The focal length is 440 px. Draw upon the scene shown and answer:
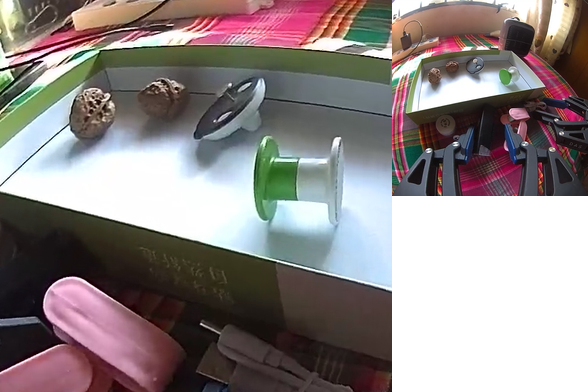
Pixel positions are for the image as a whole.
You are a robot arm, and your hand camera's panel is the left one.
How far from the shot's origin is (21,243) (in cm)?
19.8

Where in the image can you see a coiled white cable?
(307,387)

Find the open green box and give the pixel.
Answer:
[351,277]

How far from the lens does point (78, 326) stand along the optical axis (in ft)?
0.41

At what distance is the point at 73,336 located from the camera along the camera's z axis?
124 mm

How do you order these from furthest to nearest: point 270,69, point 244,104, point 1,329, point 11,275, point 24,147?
point 24,147
point 270,69
point 244,104
point 11,275
point 1,329

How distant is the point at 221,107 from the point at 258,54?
0.139 ft

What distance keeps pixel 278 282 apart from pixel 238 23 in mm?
346

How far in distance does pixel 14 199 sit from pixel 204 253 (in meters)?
0.10

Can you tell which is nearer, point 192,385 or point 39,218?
point 192,385

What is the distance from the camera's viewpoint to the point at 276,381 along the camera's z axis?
0.12 meters

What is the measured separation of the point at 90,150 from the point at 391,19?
29.7cm

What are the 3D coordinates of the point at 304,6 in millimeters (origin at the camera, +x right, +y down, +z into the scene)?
(101, -205, 427)

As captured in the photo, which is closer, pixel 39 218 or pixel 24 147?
pixel 39 218

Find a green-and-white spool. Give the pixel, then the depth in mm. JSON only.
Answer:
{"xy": [297, 179], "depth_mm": 158}

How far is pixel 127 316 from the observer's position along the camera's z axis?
0.13 meters

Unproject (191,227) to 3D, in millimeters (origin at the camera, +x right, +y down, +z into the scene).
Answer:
(-2, 13, 186)

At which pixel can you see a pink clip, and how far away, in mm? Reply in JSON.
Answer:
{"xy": [80, 358], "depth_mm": 122}

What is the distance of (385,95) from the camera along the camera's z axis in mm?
213

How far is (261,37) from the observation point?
35.6 cm

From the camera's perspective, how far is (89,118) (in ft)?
0.83
